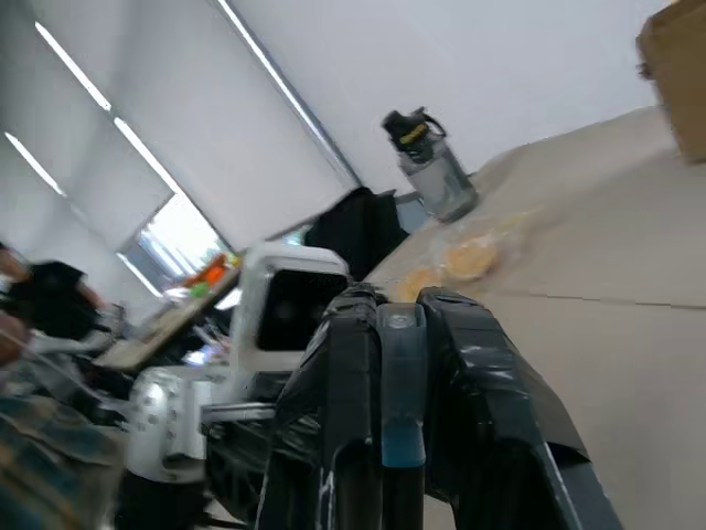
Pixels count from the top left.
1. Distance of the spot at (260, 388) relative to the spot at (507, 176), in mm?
about 638 mm
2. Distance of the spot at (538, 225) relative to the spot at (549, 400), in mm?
about 497 mm
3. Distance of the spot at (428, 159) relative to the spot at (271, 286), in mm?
about 557 mm
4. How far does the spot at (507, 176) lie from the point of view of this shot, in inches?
about 28.3 in
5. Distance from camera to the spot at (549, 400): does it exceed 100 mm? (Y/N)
N
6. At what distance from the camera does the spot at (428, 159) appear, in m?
about 0.693 m
